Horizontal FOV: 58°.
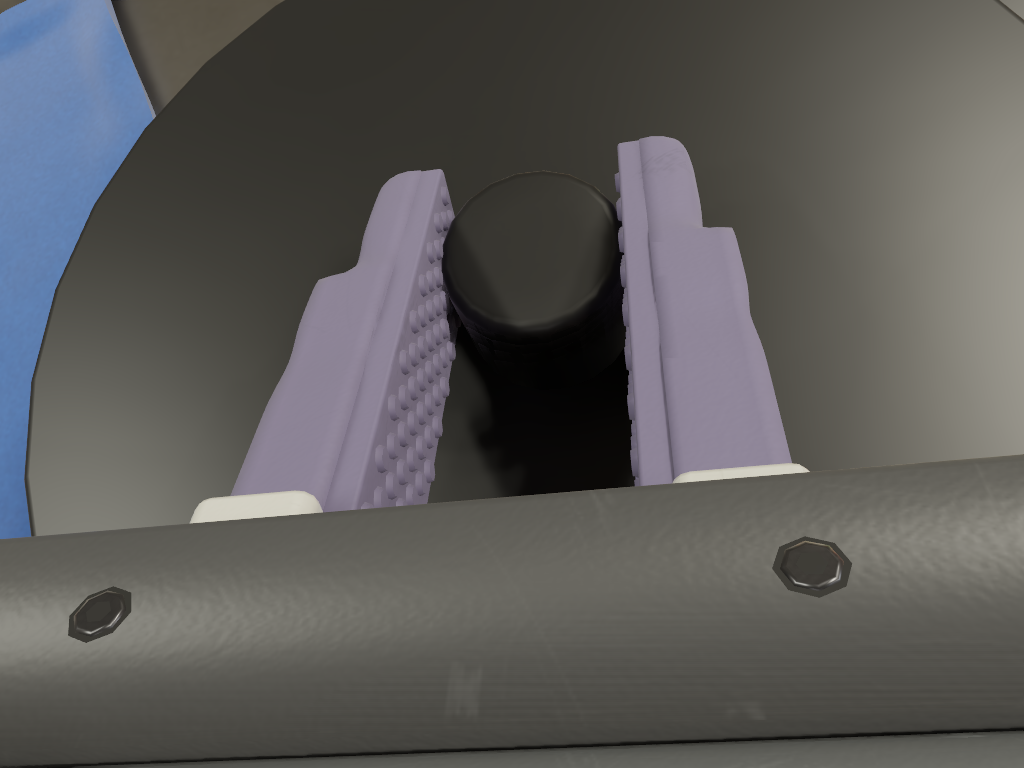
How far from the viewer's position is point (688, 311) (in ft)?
0.34

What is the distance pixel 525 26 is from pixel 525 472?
0.09 m

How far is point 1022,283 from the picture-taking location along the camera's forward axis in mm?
141

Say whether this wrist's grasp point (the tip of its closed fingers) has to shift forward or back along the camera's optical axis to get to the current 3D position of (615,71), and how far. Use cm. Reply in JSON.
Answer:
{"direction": "forward", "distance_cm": 2.1}

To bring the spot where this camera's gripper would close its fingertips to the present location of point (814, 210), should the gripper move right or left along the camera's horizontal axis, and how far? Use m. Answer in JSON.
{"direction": "right", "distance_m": 0.046}

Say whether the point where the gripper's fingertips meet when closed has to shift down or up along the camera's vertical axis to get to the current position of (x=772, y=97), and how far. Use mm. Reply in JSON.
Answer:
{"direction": "up", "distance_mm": 22}

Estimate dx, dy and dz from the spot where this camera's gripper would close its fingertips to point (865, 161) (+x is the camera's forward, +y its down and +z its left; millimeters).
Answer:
(4, -9, -55)

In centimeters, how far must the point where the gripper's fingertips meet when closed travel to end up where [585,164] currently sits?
2.0

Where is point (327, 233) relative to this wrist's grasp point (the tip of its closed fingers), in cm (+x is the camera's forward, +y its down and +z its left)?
(1.9, 0.1, 3.8)

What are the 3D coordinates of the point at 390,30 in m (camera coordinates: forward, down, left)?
(0.185, -0.071, 0.024)

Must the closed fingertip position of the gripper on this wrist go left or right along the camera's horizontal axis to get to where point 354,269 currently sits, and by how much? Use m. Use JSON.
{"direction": "left", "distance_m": 0.026}

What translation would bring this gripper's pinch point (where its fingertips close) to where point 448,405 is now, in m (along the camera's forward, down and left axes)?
(0.001, 0.032, 0.015)

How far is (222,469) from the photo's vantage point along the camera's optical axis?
15.5cm

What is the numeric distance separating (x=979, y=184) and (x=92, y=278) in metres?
0.16

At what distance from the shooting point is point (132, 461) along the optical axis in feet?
0.52

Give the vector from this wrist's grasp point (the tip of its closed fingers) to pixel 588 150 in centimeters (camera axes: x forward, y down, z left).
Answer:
(1.5, -1.4, -0.9)

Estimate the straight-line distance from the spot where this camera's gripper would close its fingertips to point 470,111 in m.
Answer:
0.04

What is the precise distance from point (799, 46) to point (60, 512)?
15.4 cm

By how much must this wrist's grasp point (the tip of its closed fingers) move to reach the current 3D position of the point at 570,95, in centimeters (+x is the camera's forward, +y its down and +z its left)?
(2.0, -2.5, -0.6)

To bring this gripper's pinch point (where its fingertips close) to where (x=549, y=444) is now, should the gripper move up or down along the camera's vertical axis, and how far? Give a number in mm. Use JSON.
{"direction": "down", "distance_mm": 38}
